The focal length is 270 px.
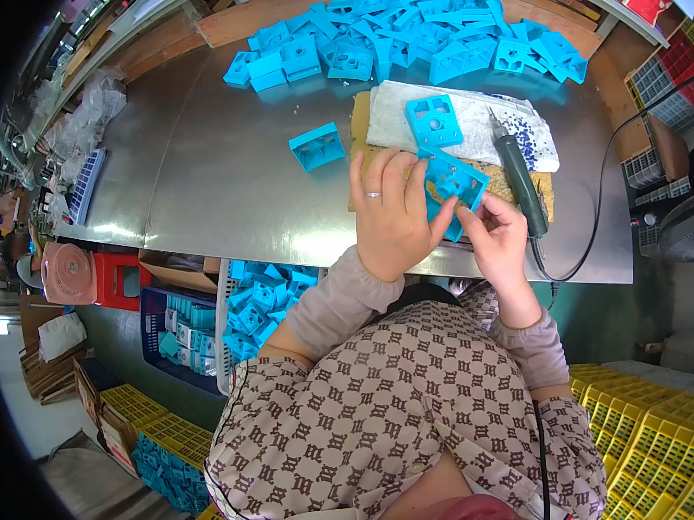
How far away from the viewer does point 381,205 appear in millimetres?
249

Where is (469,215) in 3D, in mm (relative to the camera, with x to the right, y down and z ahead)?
(123, -45, 248)

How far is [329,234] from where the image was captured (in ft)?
1.53

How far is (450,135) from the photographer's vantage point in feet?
1.28

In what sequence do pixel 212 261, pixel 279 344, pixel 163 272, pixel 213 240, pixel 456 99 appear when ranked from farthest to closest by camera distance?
pixel 163 272, pixel 212 261, pixel 213 240, pixel 456 99, pixel 279 344

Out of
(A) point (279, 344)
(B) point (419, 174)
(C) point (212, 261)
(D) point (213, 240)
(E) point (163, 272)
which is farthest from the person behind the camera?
(E) point (163, 272)

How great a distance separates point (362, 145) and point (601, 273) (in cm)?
55.0

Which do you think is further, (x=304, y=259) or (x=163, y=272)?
(x=163, y=272)

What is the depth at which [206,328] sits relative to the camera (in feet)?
3.79

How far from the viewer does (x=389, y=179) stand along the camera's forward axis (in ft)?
0.76

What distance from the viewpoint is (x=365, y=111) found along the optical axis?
0.44 m

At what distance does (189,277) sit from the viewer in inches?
44.34

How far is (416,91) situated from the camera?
16.41 inches

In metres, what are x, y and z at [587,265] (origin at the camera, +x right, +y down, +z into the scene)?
(0.467, 0.015, 0.365)

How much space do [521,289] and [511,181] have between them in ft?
0.74

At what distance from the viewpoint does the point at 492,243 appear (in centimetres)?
24.2

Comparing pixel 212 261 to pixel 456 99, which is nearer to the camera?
pixel 456 99

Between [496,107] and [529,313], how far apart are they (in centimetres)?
38.8

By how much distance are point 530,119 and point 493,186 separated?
7.08 inches

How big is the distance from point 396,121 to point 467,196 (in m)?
0.23

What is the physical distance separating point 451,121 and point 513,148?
11.9 centimetres

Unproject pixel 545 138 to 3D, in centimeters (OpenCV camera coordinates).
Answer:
(37.5, -23.7, 36.9)
